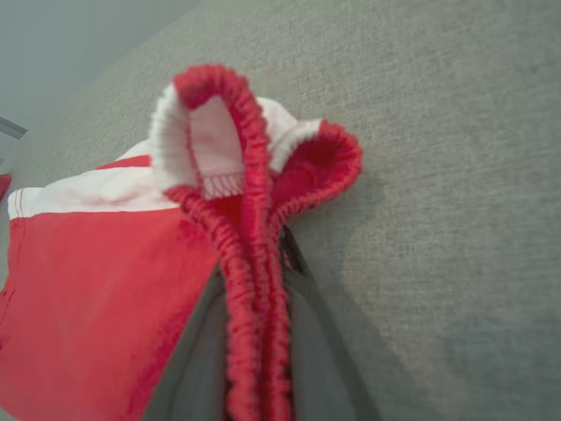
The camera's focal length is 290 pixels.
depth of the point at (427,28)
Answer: 12.1 cm
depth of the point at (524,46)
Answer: 10.2 cm
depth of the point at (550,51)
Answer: 9.8 cm
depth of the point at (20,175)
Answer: 32.3 cm
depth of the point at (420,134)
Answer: 10.7 cm
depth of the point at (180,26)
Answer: 23.9 cm
